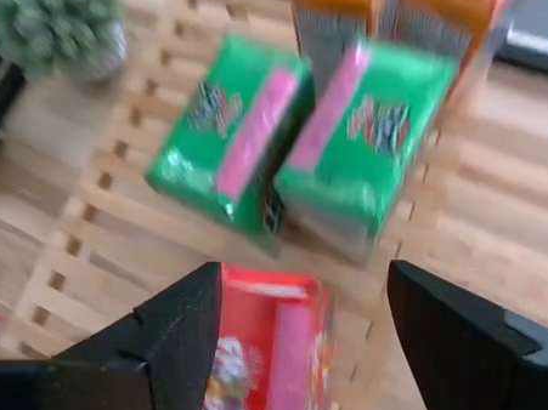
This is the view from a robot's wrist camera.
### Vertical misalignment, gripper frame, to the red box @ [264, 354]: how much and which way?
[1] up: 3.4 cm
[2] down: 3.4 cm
[2]

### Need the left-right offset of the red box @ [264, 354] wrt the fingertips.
Left: 1.3 cm

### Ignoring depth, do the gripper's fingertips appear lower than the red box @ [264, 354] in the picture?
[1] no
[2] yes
[1]

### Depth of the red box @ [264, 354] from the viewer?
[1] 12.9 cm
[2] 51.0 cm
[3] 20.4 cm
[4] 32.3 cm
[1]

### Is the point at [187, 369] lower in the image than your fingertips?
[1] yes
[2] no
[1]

